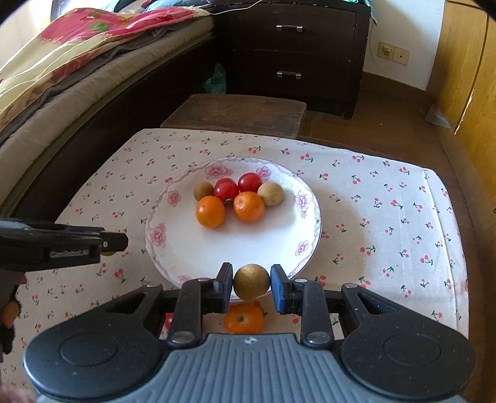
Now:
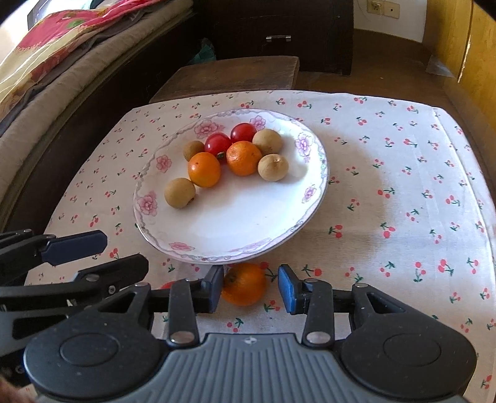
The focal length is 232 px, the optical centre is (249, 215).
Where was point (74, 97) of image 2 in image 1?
[89, 106]
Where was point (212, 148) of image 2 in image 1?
[220, 193]
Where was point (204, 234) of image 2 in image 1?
[207, 271]
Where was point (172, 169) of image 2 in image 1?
[182, 205]
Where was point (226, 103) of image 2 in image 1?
[235, 144]
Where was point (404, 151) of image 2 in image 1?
[390, 212]
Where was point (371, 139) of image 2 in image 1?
[362, 198]
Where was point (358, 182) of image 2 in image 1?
[345, 238]
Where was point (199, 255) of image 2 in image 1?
hidden
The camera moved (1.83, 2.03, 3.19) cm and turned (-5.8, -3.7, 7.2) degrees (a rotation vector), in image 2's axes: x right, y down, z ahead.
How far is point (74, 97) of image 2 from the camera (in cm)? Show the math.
In image 1: (89, 106)
Lens distortion: too large to triangulate
Depth by eye ≈ 30.8 cm
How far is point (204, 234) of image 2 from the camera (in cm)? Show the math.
In image 1: (207, 271)
Lens distortion: small
Corrected for the turn = (207, 271) rotated by (5.8, 3.7, -7.2) degrees = (229, 250)
Disparity in x = 229 - 204 = 25 px
Pixels from centre = 229 - 249 = -20 px
Depth = (focal length * move right - pixels from centre * move ahead) / disparity = (232 * 1.83 - (-20) * 3.19) / 25 = (424.56 - (-63.8)) / 25 = 488.36 / 25 = 19.5 cm
